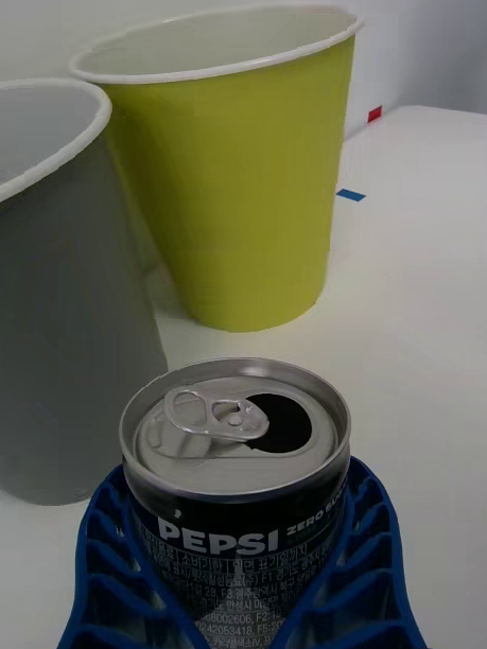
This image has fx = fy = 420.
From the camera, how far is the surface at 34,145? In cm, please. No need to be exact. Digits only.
27

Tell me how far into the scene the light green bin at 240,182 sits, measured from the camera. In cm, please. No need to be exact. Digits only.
28

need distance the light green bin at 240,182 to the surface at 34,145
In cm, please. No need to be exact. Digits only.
14

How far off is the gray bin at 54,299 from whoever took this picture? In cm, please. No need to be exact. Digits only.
19

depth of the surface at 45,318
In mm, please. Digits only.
192

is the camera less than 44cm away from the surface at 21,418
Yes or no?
yes

